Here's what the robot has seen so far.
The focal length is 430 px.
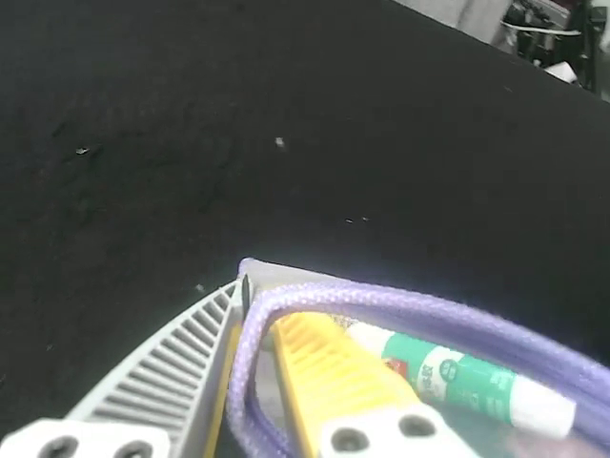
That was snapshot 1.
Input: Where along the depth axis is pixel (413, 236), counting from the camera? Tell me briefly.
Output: Relative to the camera, pixel (413, 236) sits at a depth of 302 mm.
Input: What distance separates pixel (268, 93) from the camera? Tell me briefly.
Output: Pixel (268, 93) lies at roughly 316 mm from the camera.
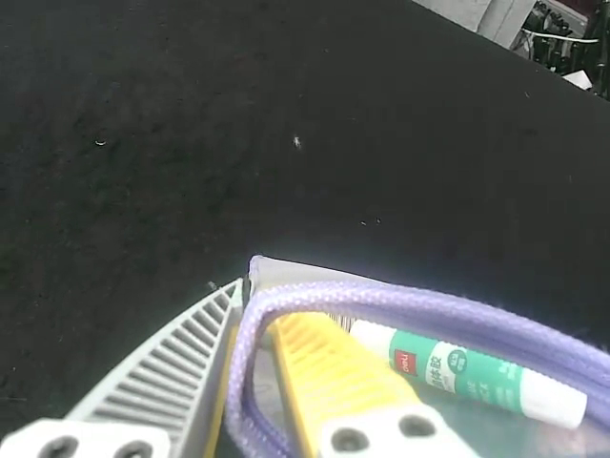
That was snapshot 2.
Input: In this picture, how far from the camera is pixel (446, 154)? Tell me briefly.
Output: From the lens, pixel (446, 154) is about 306 mm away.
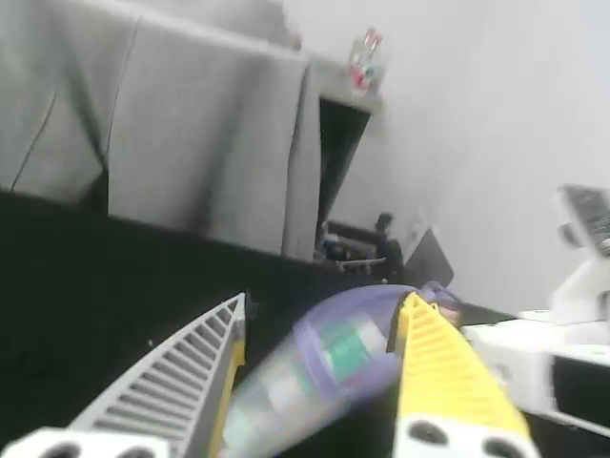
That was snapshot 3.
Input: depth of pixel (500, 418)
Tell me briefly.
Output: The distance between the lens and pixel (500, 418) is 76 mm.
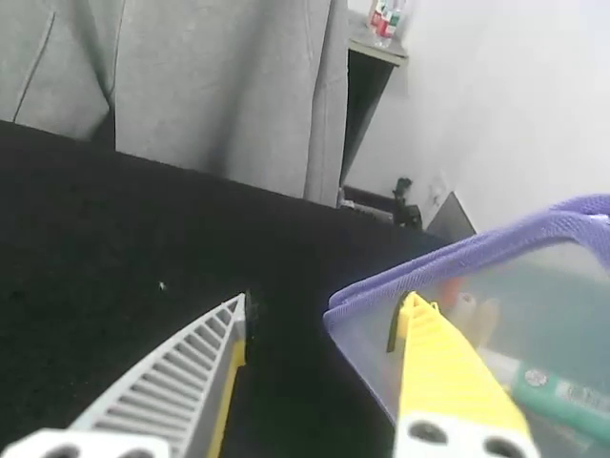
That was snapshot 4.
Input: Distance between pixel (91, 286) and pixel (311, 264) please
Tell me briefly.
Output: Pixel (311, 264) lies at a distance from pixel (91, 286) of about 201 mm.
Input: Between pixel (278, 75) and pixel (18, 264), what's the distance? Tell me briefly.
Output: The actual distance between pixel (278, 75) and pixel (18, 264) is close to 336 mm.
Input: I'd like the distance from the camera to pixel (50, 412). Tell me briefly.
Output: The camera is separated from pixel (50, 412) by 266 mm.
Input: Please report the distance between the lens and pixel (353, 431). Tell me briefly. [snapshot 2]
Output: The camera sees pixel (353, 431) at a depth of 72 mm.
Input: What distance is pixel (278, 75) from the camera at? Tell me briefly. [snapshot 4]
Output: From where the picture was taken, pixel (278, 75) is about 518 mm away.
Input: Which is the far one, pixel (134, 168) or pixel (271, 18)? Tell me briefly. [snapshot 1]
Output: For pixel (134, 168) versus pixel (271, 18), the deeper object is pixel (271, 18).
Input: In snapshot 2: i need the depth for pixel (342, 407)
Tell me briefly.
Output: The distance from the camera to pixel (342, 407) is 81 mm.
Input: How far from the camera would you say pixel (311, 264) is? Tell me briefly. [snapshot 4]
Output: Pixel (311, 264) is at a depth of 440 mm.
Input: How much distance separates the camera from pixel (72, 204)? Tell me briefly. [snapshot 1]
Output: From where the picture was taken, pixel (72, 204) is about 275 mm away.
